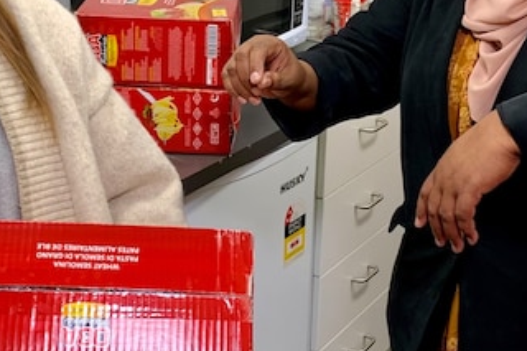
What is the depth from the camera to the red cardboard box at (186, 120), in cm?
193.4
